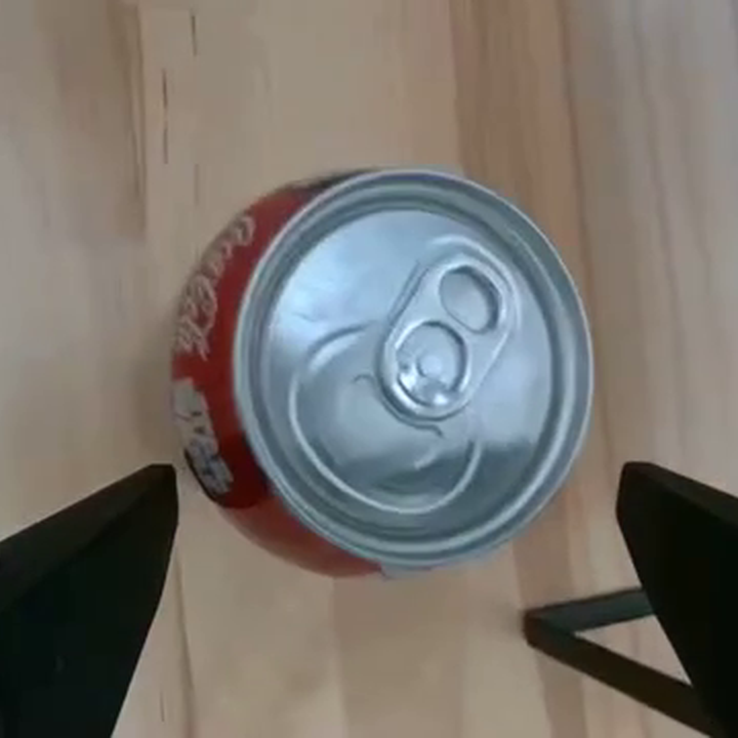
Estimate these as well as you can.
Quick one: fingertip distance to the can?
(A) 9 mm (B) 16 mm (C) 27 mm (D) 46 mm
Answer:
C
